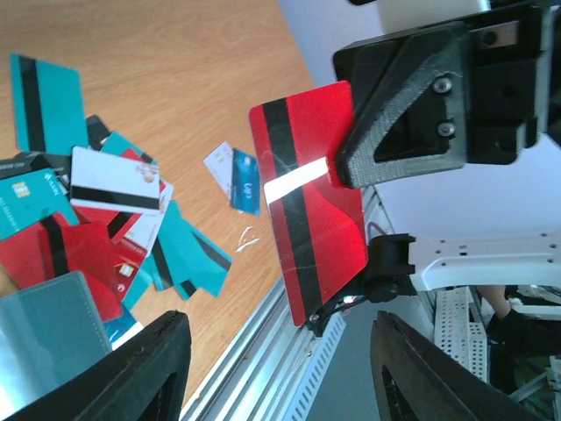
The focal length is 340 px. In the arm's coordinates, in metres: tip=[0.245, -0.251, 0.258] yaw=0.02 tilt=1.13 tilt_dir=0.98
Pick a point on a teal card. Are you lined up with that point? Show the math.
Teal card: at (31, 196)
Spot straight below the gripper: (18, 334)
Error right in the picture ≈ -0.015 m (measured parallel to the ground, though from here the point appears right of the landing spot)
Error up in the picture ≈ 0.101 m
Picture right, in the arm's axes = (cos(yaw), sin(yaw)) = (cos(0.02), sin(0.02)) = (1.000, 0.020)
Picture up, in the arm's axes = (-sin(yaw), cos(yaw)) = (-0.020, 1.000)
Move = error right × picture right + error up × picture up = -0.015 × (1.000, 0.020) + 0.101 × (-0.020, 1.000) = (-0.017, 0.101) m
New position = tip + move = (0.245, -0.251) + (-0.017, 0.101) = (0.228, -0.150) m
Length of the move = √((-0.017)² + 0.101²) = 0.102 m
Lined up (within 0.02 m)? 0.102 ≥ 0.02, so no
